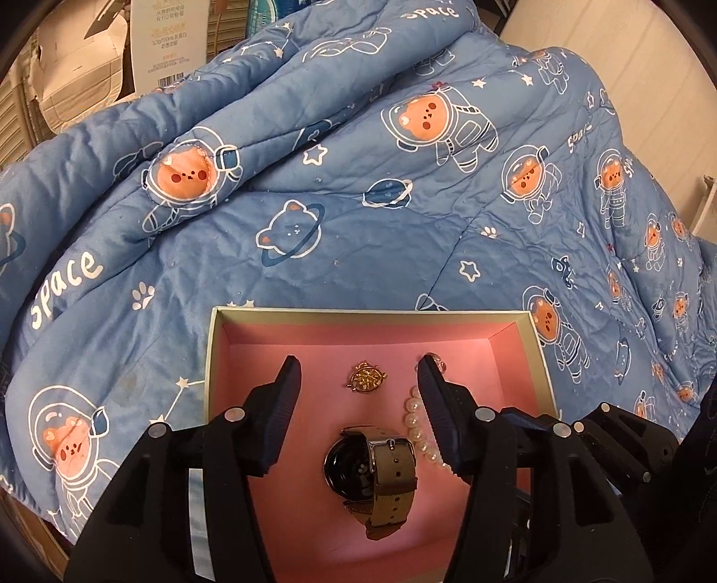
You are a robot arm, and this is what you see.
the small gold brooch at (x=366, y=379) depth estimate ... 0.159 m
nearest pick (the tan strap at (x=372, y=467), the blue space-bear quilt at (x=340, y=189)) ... the tan strap
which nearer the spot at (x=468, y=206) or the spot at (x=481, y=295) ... the spot at (x=481, y=295)
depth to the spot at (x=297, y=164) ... 0.210 m
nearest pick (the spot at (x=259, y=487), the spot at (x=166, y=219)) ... the spot at (x=259, y=487)
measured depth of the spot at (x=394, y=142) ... 0.210 m
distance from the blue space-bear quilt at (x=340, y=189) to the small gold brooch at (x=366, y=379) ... 0.163 m
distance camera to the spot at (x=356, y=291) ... 0.195 m
